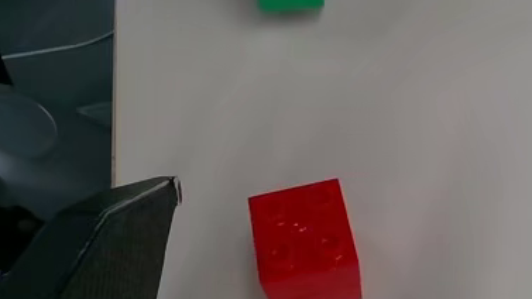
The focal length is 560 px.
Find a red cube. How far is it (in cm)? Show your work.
Position in the image: (306, 247)
Opposite edges: (256, 259), (353, 238)
Apparent size = √((353 − 256)² + (259 − 238)²) = 99 px
True size ≈ 3.1 cm
Distance from the camera = focal length × true size ÷ apparent size = 560 × 3.1 ÷ 99 = 17.5 cm
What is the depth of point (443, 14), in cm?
27.1
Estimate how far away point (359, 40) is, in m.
0.265
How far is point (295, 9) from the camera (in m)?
0.261
